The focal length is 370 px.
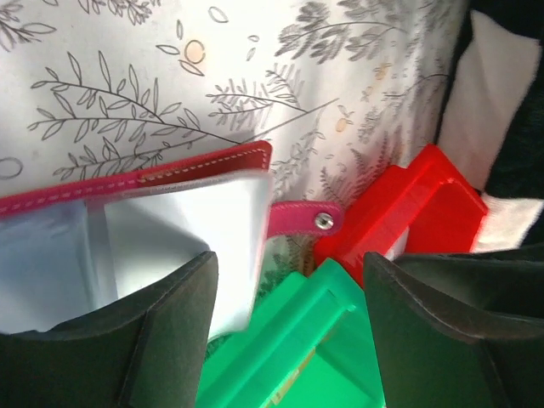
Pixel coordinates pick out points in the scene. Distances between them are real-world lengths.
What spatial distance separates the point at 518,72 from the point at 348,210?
0.138 meters

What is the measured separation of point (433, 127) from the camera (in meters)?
0.326

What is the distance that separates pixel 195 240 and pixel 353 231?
0.119 m

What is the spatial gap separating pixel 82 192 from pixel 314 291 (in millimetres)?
128

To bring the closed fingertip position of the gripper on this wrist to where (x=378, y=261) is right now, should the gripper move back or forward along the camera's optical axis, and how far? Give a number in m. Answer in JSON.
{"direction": "back", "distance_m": 0.023}

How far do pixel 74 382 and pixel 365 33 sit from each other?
18.7cm

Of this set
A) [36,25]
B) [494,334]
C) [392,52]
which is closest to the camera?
[494,334]

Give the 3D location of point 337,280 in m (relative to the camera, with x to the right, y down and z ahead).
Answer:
(0.037, 0.043, 0.202)

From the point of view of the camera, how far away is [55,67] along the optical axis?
0.308 feet

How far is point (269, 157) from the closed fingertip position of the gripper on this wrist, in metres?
0.044

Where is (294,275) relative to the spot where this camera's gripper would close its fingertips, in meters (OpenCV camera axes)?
(0.007, 0.026, 0.085)

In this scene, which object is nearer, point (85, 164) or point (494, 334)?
point (494, 334)

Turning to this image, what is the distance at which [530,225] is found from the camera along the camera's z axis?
282 mm

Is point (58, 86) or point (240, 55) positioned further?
point (240, 55)

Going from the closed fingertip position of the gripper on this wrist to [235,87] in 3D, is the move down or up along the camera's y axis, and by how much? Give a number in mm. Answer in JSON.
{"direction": "up", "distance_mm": 64}

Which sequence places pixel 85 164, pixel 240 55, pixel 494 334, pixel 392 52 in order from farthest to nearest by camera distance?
1. pixel 392 52
2. pixel 240 55
3. pixel 85 164
4. pixel 494 334

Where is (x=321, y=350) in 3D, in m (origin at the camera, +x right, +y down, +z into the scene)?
(0.042, 0.123, 0.304)

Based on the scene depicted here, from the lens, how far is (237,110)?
0.472ft

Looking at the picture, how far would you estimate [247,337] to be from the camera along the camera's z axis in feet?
0.644

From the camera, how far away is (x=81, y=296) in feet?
0.402

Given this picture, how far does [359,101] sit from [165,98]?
125 mm

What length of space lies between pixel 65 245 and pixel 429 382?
0.105 m

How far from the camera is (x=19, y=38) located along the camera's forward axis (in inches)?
3.40

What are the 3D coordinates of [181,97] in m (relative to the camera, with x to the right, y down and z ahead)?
(-0.030, -0.035, 0.123)

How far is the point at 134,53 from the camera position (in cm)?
10.6

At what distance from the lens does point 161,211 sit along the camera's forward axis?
12.7 centimetres
